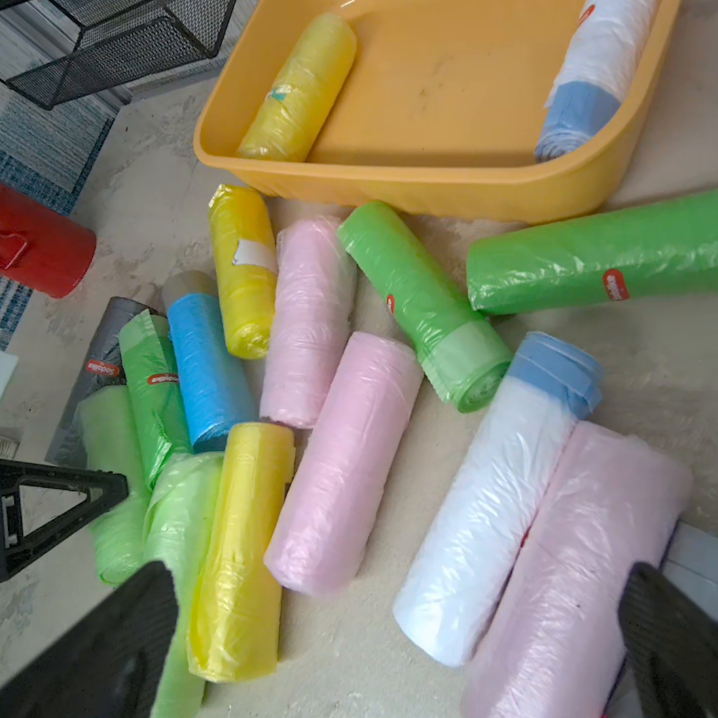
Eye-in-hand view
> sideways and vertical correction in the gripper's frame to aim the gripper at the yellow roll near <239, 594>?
left: 9.1 cm, down: 15.1 cm
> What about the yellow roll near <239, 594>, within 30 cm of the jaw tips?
yes
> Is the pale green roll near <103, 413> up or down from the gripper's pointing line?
down
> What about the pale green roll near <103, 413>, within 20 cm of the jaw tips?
no
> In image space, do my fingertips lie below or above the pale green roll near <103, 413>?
below
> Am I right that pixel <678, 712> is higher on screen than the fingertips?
no
